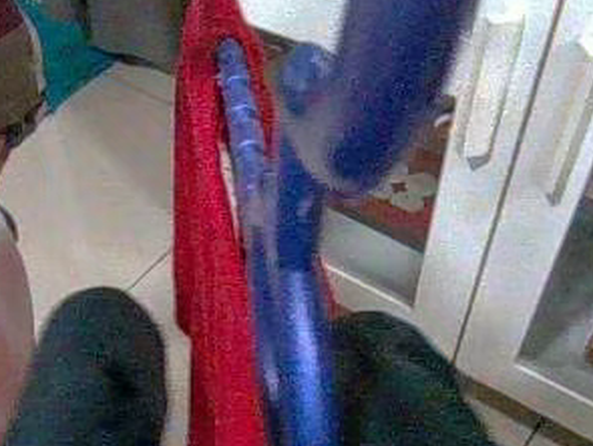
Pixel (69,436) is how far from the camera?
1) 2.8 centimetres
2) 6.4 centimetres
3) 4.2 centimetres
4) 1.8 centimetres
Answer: 2
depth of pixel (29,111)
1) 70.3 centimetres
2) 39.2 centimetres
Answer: 2
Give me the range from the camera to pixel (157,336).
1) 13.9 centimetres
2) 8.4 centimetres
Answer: 2
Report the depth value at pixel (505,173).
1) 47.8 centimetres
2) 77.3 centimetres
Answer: 2
